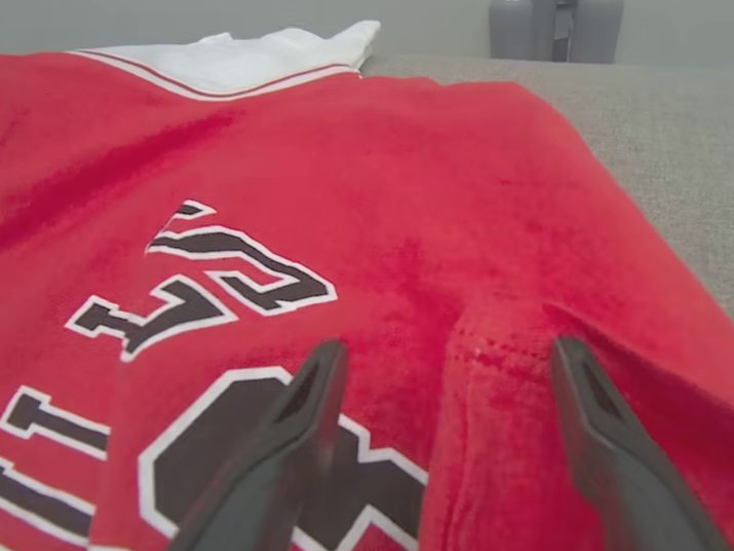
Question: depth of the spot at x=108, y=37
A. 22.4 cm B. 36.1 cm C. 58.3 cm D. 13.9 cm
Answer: C

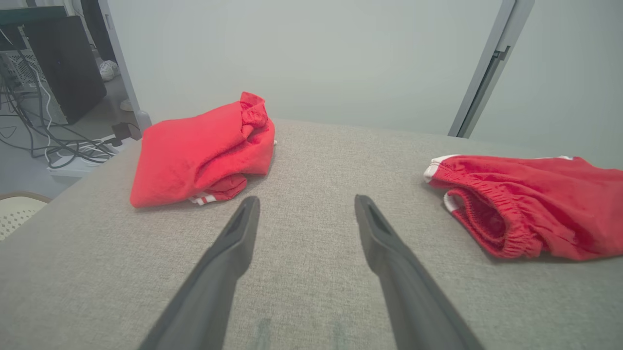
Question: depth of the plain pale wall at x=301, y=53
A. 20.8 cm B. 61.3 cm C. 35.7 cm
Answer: B

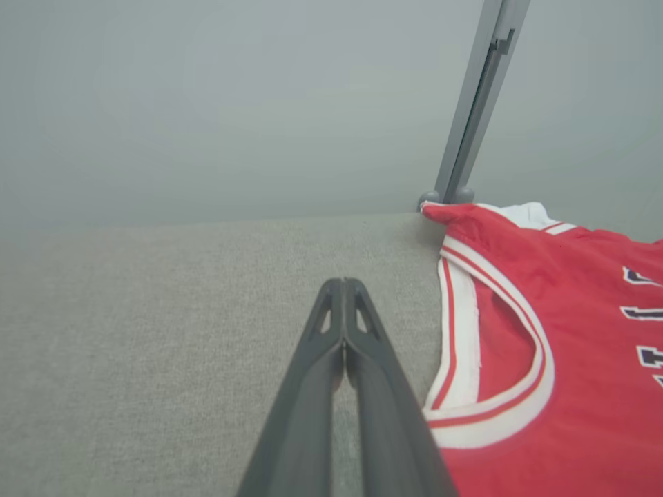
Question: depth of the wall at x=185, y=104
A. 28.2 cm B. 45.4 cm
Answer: B

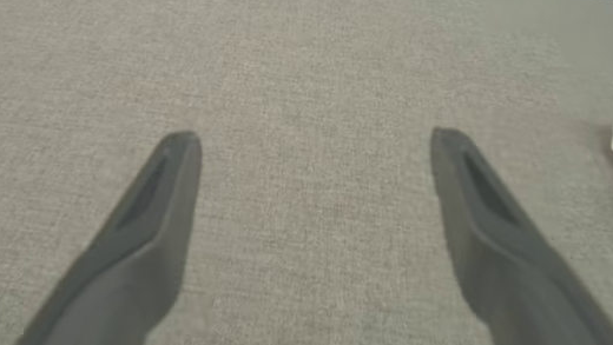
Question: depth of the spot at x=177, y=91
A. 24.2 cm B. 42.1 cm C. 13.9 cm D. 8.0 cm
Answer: A

